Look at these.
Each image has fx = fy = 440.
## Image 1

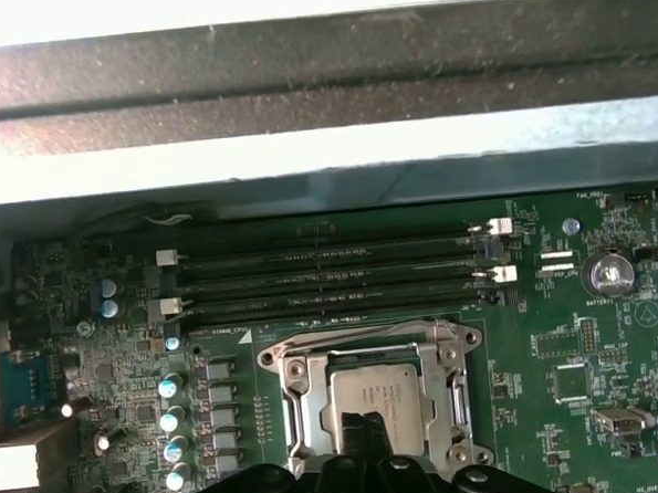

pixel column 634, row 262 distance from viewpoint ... 20.2 centimeters.
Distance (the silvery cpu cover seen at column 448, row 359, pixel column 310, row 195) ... 9.5 centimeters.
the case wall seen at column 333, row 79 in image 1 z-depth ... 5.2 centimeters.
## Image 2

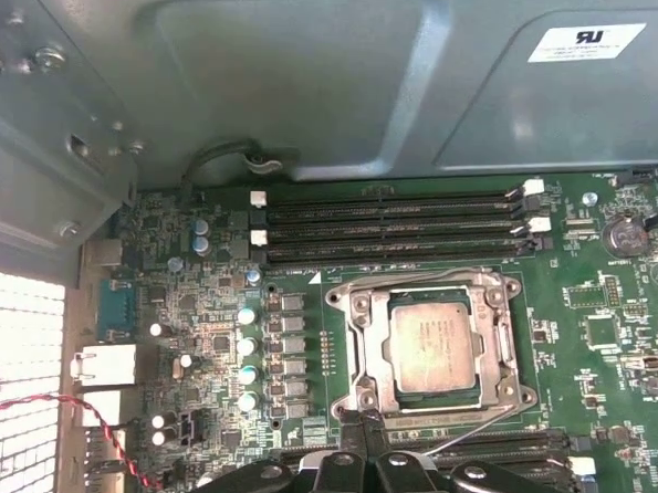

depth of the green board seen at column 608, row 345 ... 22.5 centimeters.
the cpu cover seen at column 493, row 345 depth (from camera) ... 21.6 centimeters.
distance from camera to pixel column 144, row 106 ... 16.2 centimeters.
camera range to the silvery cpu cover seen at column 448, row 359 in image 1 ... 19.3 centimeters.
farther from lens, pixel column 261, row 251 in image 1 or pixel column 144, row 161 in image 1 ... Pixel column 261, row 251 in image 1.
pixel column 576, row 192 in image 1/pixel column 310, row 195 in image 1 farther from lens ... Pixel column 576, row 192 in image 1.
